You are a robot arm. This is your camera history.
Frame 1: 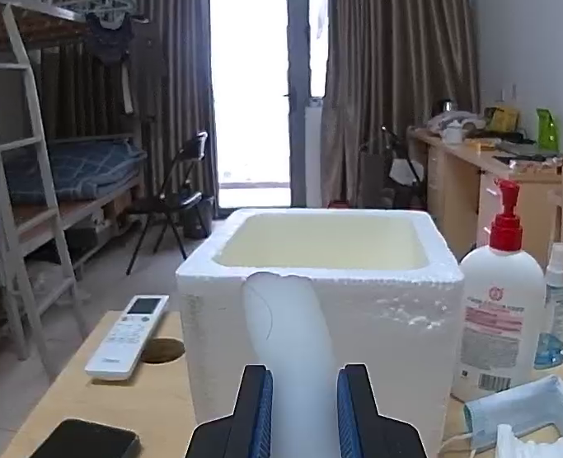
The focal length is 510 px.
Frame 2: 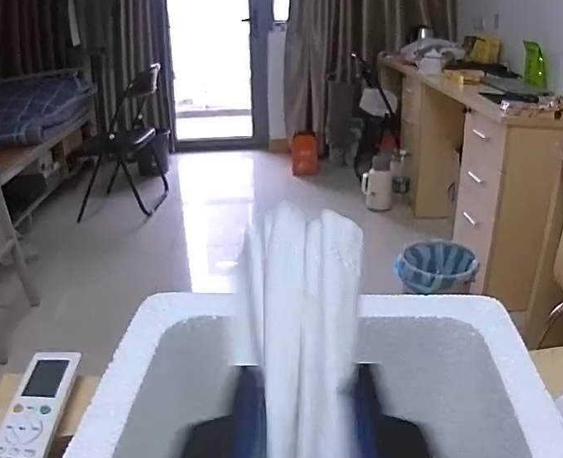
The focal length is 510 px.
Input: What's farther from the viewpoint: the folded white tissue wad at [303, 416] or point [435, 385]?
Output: point [435, 385]
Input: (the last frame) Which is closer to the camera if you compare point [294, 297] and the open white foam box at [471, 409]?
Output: point [294, 297]
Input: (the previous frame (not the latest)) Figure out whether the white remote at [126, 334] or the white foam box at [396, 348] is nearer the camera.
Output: the white foam box
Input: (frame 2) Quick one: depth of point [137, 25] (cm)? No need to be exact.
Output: 319 cm
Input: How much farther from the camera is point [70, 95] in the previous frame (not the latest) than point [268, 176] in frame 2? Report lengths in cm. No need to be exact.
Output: 49 cm
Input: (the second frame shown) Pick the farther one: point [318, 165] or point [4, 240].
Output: point [318, 165]
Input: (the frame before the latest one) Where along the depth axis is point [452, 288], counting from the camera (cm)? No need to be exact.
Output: 28 cm
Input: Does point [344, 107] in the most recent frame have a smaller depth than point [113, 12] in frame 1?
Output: no
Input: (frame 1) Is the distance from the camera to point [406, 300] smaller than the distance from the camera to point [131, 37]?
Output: yes
